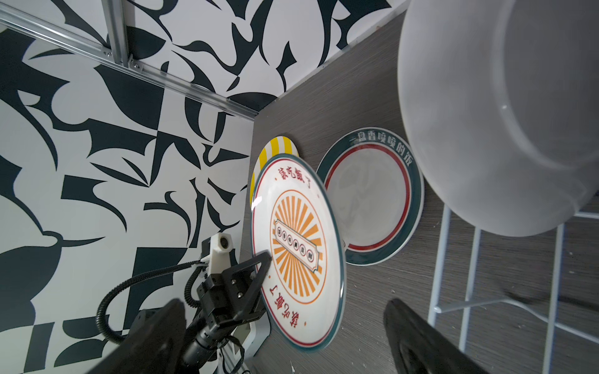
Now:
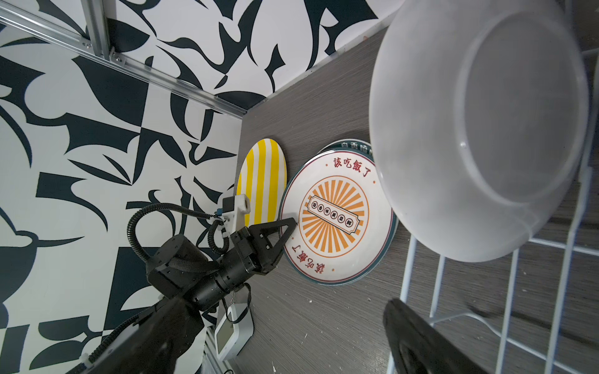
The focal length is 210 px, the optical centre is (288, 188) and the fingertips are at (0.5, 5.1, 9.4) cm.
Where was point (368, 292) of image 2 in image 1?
[392, 283]
